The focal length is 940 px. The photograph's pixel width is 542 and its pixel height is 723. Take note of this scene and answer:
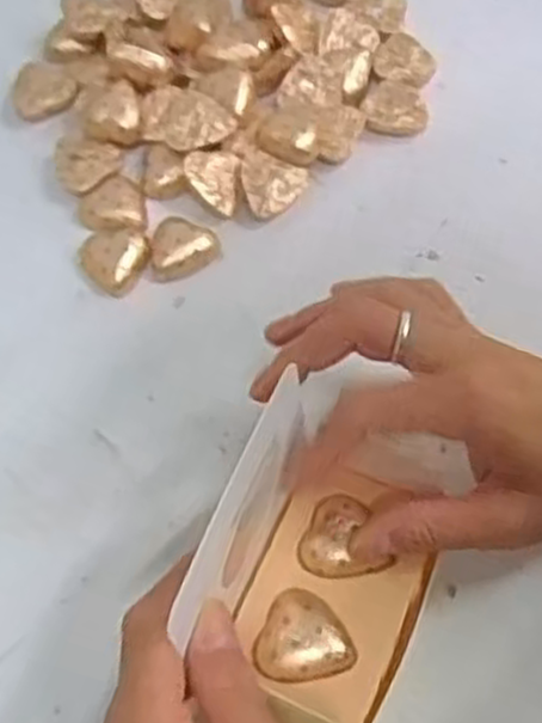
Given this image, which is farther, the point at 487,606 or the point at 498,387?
the point at 487,606

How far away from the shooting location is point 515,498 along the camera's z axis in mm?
319

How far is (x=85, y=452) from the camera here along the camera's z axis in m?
0.41

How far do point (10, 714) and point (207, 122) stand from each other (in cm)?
28.0

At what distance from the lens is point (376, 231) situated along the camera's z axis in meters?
0.45

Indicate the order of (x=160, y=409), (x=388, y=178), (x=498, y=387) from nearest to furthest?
(x=498, y=387) → (x=160, y=409) → (x=388, y=178)

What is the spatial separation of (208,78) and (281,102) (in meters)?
0.04

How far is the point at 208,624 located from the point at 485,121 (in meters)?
0.31

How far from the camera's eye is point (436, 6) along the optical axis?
525 mm

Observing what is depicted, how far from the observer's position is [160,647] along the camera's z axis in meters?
0.28

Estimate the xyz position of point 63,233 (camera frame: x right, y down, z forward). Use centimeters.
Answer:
(-9.9, -6.2, 46.3)

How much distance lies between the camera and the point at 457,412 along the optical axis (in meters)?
0.31

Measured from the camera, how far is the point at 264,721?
28.1 cm

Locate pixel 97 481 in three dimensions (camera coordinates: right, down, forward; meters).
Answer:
(-0.072, 0.050, 0.398)

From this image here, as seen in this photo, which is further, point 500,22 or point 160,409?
point 500,22

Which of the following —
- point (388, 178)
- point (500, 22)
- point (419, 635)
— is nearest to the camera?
point (419, 635)

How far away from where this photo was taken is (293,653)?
323 millimetres

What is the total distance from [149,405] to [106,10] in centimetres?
22.8

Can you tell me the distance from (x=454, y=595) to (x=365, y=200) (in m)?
0.20

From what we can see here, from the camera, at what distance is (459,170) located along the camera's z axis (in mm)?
466

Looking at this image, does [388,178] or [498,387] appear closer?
[498,387]

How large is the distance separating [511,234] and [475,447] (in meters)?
0.17

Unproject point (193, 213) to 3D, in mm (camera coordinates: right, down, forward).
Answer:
(-37, -73, 467)
